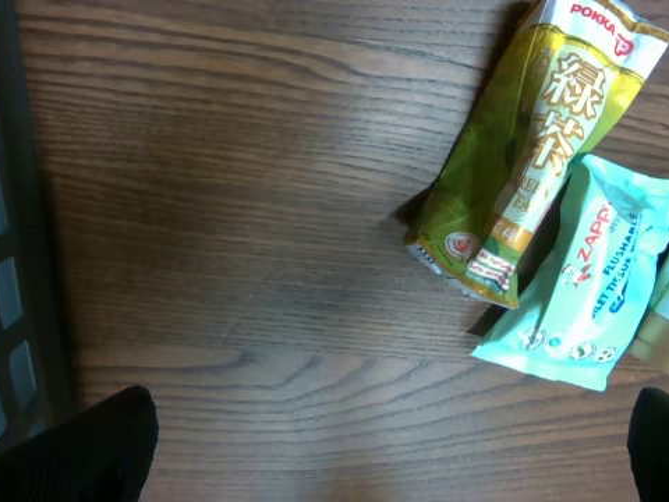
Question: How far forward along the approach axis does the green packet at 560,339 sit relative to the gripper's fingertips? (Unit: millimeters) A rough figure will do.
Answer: Roughly 114 millimeters ahead of the tips.

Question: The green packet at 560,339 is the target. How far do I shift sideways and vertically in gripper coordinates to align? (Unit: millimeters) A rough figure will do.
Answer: Shift 89 millimeters to the right and 67 millimeters down.

